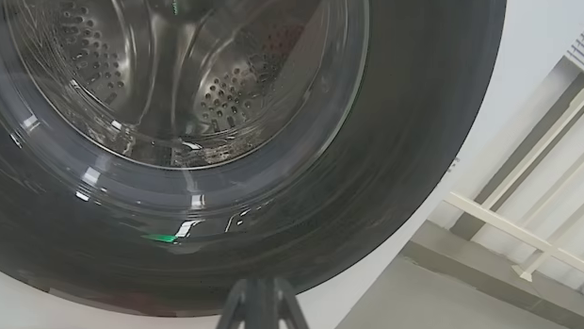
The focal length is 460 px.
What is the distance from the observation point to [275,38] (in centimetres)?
41.9

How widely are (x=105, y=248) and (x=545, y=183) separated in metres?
1.90

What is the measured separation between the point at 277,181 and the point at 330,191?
5.9cm

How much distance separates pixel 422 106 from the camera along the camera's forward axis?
0.41m

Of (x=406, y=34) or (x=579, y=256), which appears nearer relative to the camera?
(x=406, y=34)

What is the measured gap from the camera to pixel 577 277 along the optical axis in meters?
2.07

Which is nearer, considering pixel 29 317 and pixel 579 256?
pixel 29 317

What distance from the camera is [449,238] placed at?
6.365ft

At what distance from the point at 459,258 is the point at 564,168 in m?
0.56

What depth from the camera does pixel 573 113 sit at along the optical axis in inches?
68.22

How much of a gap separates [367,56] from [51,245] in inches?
12.82

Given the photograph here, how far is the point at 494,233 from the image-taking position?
2.02m

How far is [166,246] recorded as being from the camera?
0.44m

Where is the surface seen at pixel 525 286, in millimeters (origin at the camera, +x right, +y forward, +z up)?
(966, 1887, -503)

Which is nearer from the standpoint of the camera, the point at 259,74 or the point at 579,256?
the point at 259,74

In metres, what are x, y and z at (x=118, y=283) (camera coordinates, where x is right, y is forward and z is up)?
(-0.169, 0.427, -0.115)

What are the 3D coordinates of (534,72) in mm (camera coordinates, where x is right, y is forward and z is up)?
(224, 457, 83)

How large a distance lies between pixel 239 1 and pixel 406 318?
1.12 metres

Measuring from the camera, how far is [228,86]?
17.42 inches

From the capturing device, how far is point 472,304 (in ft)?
5.41
